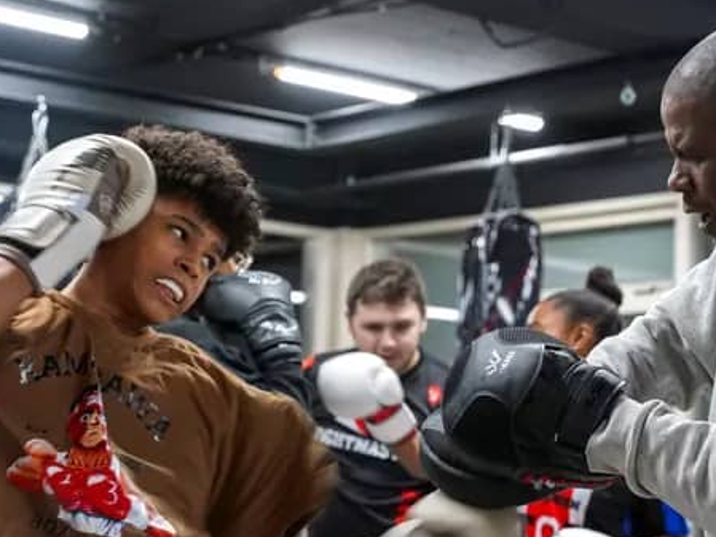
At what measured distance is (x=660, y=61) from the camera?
19.4ft

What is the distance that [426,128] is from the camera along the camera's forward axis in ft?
23.5

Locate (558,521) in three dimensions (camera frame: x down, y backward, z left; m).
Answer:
(0.57, -3.38, -0.45)

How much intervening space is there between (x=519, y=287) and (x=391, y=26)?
125cm

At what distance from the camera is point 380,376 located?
319 centimetres

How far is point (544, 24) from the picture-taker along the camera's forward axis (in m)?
5.46

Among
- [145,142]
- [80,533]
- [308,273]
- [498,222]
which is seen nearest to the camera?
[80,533]

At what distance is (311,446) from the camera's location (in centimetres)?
198

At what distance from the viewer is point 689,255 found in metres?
7.44

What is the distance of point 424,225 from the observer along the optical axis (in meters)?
9.08

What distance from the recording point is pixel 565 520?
3371 millimetres

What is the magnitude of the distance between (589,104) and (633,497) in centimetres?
318

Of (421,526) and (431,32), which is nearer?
(421,526)

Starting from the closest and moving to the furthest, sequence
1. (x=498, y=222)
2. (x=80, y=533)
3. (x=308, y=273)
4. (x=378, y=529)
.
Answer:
(x=80, y=533) < (x=378, y=529) < (x=498, y=222) < (x=308, y=273)

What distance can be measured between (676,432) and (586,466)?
5.9 inches

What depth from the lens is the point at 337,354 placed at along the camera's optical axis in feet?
12.3

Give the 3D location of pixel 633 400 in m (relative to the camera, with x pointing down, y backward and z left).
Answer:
(0.15, -1.74, -0.32)

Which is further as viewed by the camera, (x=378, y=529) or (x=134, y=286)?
(x=378, y=529)

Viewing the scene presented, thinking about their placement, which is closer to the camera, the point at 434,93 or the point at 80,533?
the point at 80,533

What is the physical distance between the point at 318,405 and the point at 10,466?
2153mm

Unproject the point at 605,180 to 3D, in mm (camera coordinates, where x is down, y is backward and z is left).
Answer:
(-477, -8117, -1345)

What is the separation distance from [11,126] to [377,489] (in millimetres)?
4544

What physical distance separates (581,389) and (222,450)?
1.61ft
